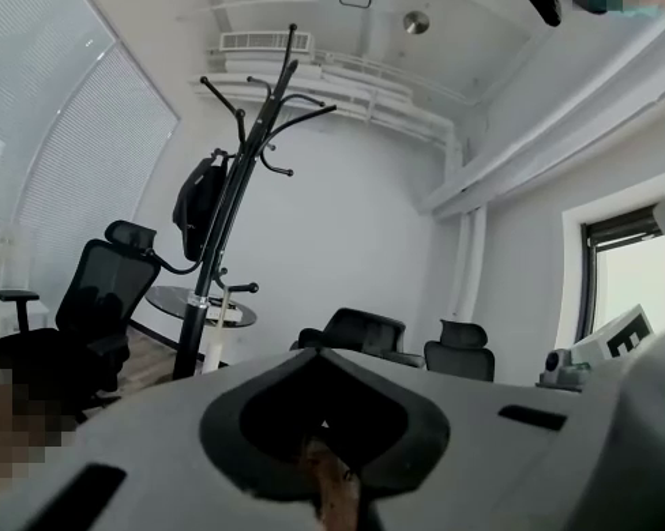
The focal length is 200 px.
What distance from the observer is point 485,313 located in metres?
1.32

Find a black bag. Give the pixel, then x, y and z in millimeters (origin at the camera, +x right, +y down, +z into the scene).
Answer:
(202, 208), at (-356, -152, 486)

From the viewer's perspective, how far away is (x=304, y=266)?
181.7cm

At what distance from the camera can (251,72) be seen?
55.29 inches

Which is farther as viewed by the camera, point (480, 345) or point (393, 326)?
point (480, 345)

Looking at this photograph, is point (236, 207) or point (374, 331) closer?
point (236, 207)

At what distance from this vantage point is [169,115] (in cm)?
138.6

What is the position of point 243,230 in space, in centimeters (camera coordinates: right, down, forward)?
(-84.3, -32.4, 181.4)

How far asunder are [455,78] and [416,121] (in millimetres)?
658

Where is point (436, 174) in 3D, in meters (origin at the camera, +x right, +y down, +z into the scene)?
(1.142, -0.958, 1.990)

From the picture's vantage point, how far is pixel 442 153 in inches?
79.07

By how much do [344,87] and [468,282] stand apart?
1967 mm

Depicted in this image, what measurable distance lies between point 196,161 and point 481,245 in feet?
9.25

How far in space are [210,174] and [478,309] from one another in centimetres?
180.4

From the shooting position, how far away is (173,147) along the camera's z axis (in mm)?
1629

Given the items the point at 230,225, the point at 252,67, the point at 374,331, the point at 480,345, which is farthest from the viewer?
the point at 252,67

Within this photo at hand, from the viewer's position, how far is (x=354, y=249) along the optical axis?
6.094 ft

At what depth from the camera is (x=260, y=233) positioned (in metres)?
1.82
